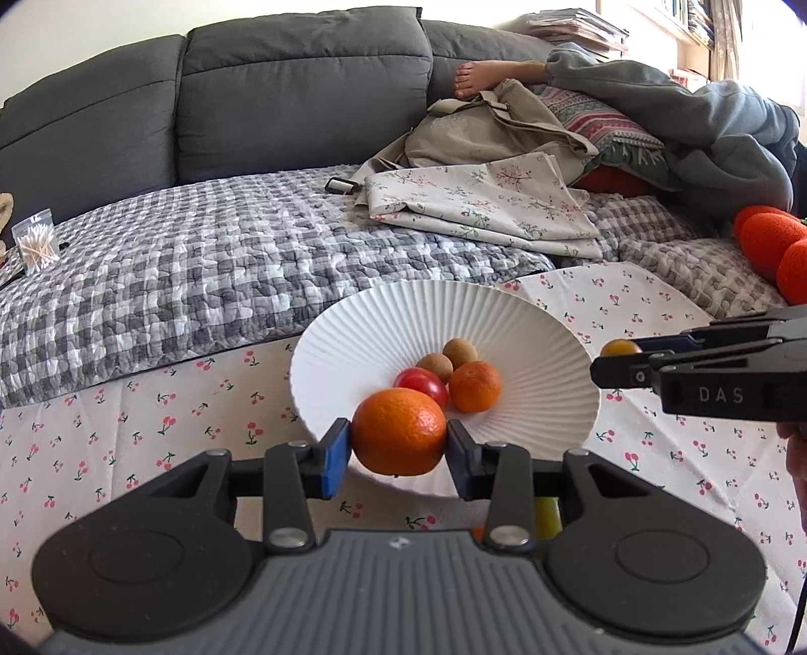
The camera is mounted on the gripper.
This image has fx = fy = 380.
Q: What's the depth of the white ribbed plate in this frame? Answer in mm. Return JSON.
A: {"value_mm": 281}
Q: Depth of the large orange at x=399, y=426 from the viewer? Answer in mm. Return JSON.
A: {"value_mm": 129}
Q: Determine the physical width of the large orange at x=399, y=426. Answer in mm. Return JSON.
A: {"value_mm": 35}
